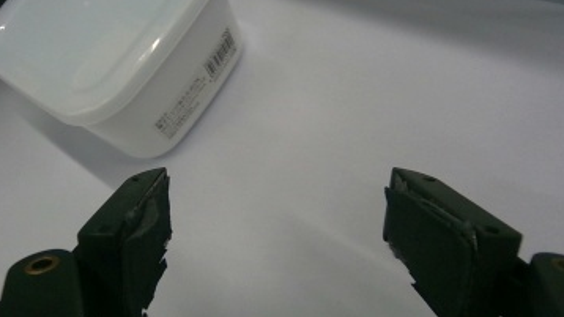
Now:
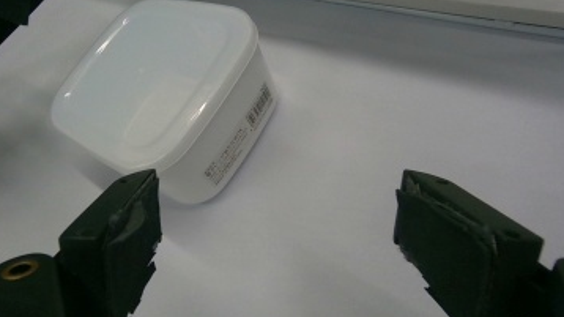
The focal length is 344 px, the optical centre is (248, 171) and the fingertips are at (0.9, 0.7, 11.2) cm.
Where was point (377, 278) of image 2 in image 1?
[350, 243]
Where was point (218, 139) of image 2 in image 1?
[171, 87]
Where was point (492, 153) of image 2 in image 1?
[474, 121]
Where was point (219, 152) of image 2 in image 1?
[173, 102]
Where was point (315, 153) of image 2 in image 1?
[282, 110]
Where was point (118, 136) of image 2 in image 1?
[57, 77]
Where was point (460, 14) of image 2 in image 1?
out of view
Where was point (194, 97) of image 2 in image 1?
[143, 36]
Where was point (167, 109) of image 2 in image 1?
[112, 49]
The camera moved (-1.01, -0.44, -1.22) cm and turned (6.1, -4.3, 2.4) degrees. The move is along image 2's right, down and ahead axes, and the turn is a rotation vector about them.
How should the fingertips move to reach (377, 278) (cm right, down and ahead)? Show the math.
In image 1: (350, 243)
Lens distortion: small
Corrected for the turn = (350, 243) rotated by (-6.1, 4.3, -2.4) degrees = (386, 280)
Disparity in x = 386 − 377 = 9 px, too small to triangulate
Depth by eye ≈ 16.8 cm
Right of the camera = (x − centre x) × depth ÷ focal length = (377 − 248) × 16.8 ÷ 344 = 6.3 cm
Down from the camera = (y − centre y) × depth ÷ focal length = (278 − 171) × 16.8 ÷ 344 = 5.2 cm
From the fingertips = (right, down, depth) − fingertips = (6.3, 5.2, 16.8) − (0.9, 0.7, 11.2) = (5.4, 4.5, 5.6) cm
Between the fingers? no
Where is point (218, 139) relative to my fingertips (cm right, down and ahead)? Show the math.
In image 1: (171, 87)
Lens distortion: small
Corrected for the turn = (171, 87) rotated by (-6.1, 4.3, -2.4) degrees = (196, 128)
Disparity in x = 196 − 218 = -22 px
Pixels from centre = 196 − 248 = -52 px
Depth = (focal length × move right − pixels from centre × move ahead) ÷ disparity = (344 × (-1.01) − (-52) × (-1.22)) ÷ (-22) = (-347.44 − 63.44) ÷ (-22) = -410.88 ÷ (-22) = 18.7 cm
Right of the camera = (x − centre x) × depth ÷ focal length = (218 − 248) × 18.7 ÷ 344 = -1.6 cm
Down from the camera = (y − centre y) × depth ÷ focal length = (139 − 171) × 18.7 ÷ 344 = -1.7 cm
From the fingertips = (right, down, depth) − fingertips = (-1.6, -1.7, 18.7) − (0.9, 0.7, 11.2) = (-2.5, -2.4, 7.5) cm
Between the fingers? no
